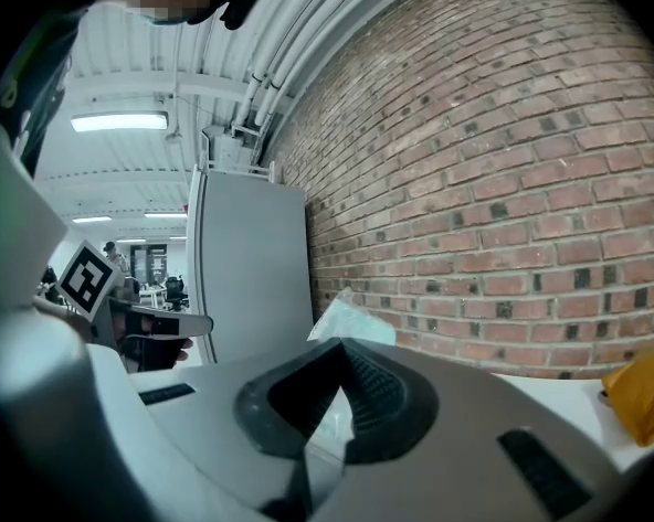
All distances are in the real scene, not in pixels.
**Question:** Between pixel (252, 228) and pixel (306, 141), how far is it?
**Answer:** 74.1 cm

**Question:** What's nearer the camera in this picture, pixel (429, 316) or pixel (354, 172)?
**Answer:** pixel (429, 316)

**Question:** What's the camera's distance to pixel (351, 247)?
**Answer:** 68.0 cm

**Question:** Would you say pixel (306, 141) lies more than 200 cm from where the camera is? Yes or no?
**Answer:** no

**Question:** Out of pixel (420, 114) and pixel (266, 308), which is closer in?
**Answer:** pixel (420, 114)

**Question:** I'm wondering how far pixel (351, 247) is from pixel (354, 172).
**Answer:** 31.8 cm

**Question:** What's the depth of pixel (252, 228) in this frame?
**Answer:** 70.2 cm

